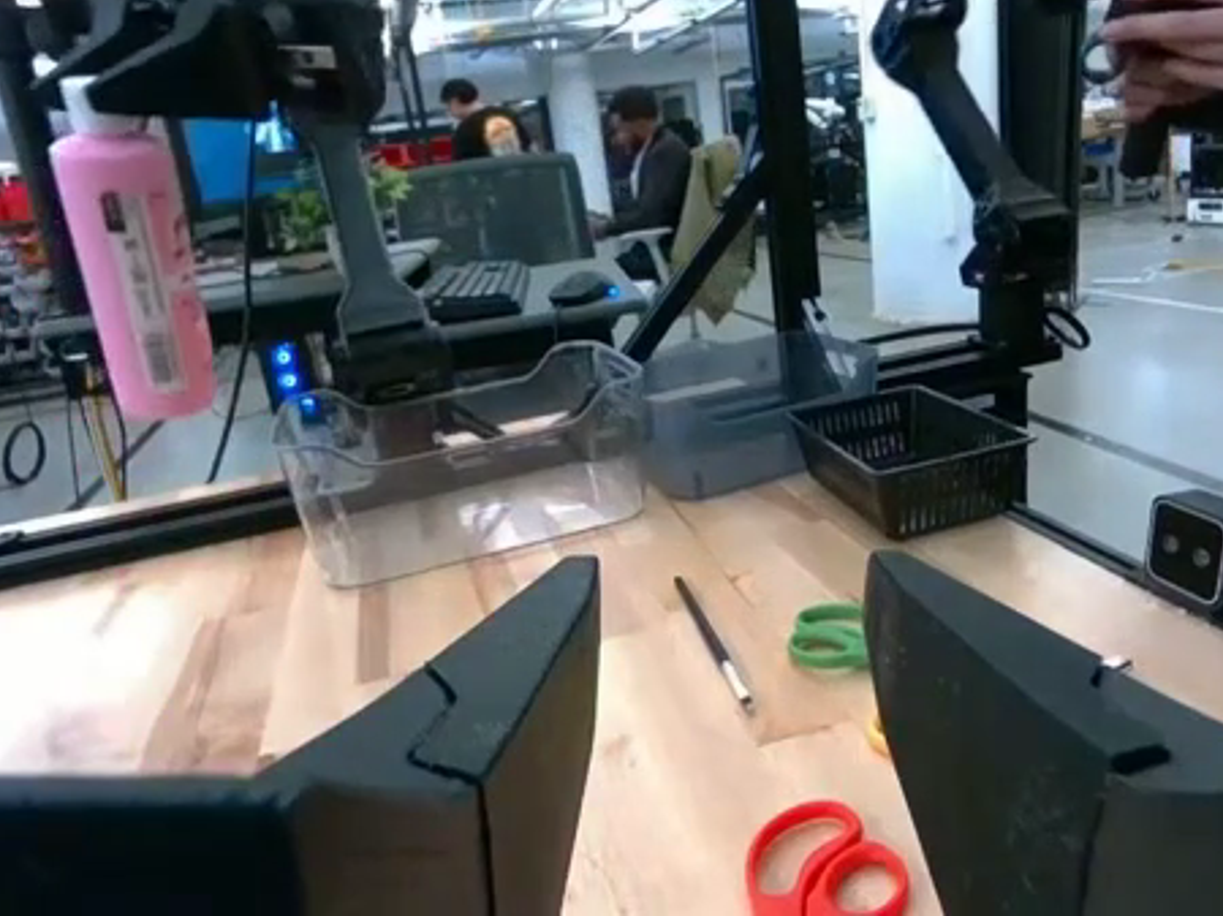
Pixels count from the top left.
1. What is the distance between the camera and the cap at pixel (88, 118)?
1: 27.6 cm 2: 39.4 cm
2
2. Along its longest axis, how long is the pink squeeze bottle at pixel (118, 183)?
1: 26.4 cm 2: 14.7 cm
2
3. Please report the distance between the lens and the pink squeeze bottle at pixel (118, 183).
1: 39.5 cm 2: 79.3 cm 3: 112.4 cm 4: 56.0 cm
1
